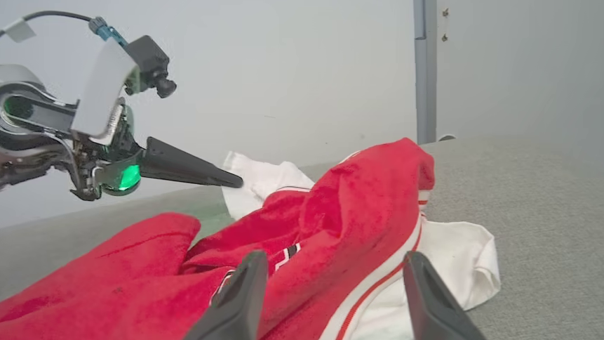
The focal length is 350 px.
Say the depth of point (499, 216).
Approximately 11.1 inches.
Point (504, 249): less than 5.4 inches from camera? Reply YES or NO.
NO
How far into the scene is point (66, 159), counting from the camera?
Somewhere near 10.8 inches.
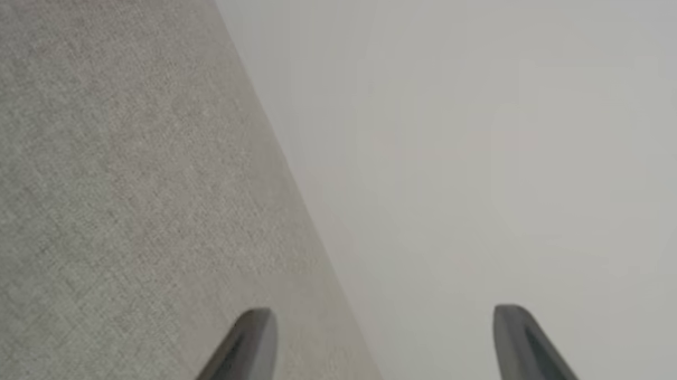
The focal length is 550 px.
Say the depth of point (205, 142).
Approximately 11.9 inches.
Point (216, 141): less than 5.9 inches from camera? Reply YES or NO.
NO
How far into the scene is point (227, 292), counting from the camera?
Somewhere near 10.8 inches.
